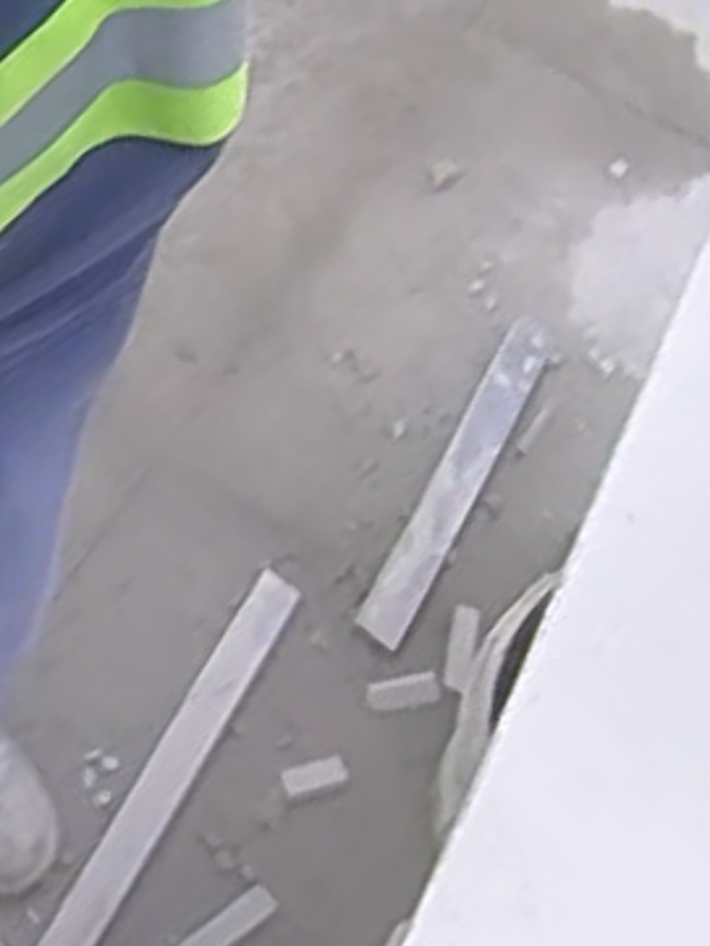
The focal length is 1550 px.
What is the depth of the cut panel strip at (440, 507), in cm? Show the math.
Opposite edges: (538, 327), (373, 641)
Physical span ≈ 33.3 cm
Apparent span = √((538 − 373)² + (641 − 327)²) = 355 px
Distance = focal length × physical span ÷ apparent span = 1550 × 33.3 ÷ 355 = 145.4 cm
